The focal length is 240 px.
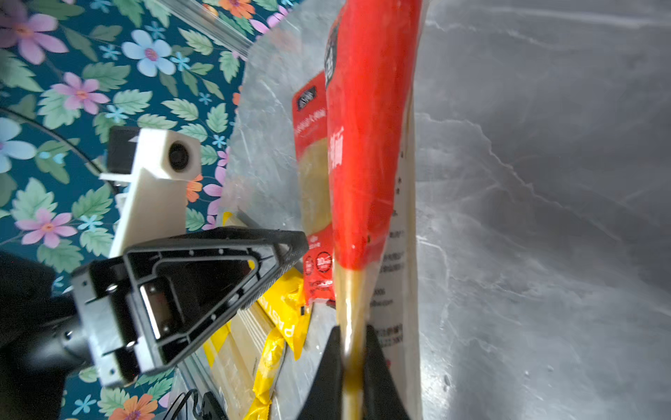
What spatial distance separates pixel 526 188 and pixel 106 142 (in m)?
0.729

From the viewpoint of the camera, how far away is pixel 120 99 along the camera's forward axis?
503mm

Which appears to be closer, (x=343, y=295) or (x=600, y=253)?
(x=343, y=295)

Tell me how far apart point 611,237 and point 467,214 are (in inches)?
3.26

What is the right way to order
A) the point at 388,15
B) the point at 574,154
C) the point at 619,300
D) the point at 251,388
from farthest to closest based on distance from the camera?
the point at 251,388 > the point at 574,154 > the point at 619,300 > the point at 388,15

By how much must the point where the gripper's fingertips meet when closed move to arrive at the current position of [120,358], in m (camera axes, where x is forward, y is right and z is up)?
(0.021, -0.114, -0.021)

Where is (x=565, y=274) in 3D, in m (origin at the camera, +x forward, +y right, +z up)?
(0.152, 0.139, -0.044)

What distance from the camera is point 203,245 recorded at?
0.413 ft

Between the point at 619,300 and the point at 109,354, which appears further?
the point at 619,300

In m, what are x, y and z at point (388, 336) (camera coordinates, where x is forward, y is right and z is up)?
(0.075, 0.012, -0.040)

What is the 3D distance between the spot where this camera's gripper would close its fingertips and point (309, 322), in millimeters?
234

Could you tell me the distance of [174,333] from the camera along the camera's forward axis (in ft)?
0.395

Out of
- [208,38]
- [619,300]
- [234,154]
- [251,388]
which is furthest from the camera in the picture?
[208,38]

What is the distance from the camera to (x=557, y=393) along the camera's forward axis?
14.6 centimetres

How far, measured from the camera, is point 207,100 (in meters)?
0.623

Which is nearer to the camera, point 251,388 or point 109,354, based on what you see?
point 109,354

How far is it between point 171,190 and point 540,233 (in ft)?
0.871

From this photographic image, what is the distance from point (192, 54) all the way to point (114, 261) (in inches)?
26.03

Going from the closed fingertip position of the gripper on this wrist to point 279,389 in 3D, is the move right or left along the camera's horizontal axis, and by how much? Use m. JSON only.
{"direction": "left", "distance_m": 0.018}

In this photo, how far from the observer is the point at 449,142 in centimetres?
21.8

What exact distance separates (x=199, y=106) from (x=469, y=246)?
0.700 meters

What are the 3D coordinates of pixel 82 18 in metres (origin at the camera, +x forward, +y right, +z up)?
(0.458, -0.526, 0.335)

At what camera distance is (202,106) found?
24.23 inches

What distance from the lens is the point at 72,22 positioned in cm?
44.9

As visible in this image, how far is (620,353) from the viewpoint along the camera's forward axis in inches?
5.21

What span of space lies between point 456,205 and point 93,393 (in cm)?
78.9

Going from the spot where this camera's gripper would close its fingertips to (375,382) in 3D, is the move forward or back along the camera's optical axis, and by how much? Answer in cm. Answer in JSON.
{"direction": "back", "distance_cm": 3.0}
